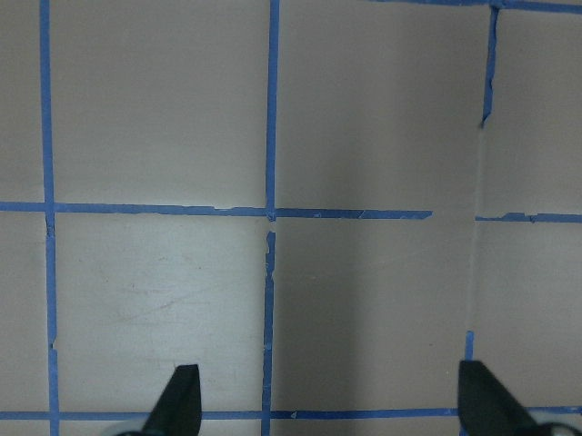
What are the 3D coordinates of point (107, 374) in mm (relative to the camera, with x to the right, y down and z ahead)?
(-213, 179, 477)

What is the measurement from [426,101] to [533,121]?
0.128 meters

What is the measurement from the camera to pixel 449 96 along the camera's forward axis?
0.473m

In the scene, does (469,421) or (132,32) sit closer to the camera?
(469,421)

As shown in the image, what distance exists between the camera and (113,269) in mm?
467

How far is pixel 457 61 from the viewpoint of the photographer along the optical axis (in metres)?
0.470

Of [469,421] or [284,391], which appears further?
[284,391]

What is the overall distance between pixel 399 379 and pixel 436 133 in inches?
11.46

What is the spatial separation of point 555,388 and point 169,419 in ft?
1.838

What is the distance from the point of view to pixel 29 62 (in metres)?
0.440

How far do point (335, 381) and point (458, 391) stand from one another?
0.375 m

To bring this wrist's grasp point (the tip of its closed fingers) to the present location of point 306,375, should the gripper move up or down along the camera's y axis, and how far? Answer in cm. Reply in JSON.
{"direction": "down", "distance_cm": 12.7}

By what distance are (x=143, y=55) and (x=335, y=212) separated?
10.52 inches

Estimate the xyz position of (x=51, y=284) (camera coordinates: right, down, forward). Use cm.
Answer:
(-26.9, 7.5, 46.4)

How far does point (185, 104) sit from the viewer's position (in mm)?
455

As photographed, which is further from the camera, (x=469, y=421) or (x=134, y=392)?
(x=134, y=392)

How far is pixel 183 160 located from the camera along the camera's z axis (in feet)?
1.510

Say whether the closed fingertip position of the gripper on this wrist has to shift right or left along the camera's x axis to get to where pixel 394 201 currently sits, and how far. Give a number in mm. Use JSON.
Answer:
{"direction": "right", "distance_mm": 101}

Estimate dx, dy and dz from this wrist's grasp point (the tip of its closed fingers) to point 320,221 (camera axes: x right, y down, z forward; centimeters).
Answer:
(1.7, -5.4, 31.7)

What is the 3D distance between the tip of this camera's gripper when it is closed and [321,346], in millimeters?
344

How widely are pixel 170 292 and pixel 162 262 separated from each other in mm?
36

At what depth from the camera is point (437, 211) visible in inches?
19.09

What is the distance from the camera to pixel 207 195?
1.528 ft

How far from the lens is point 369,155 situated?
1.554 ft

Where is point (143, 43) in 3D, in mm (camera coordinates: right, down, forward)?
(-161, -185, 446)
